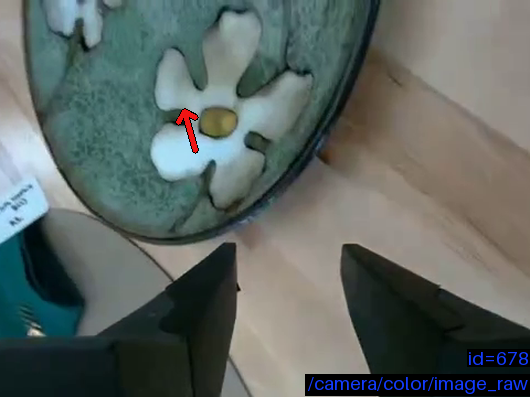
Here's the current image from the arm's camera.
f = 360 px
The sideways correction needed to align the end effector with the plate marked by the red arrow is 1.8 in to the left.
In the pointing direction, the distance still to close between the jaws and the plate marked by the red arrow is 3.1 in.
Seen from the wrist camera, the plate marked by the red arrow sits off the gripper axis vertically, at 1.4 in up.
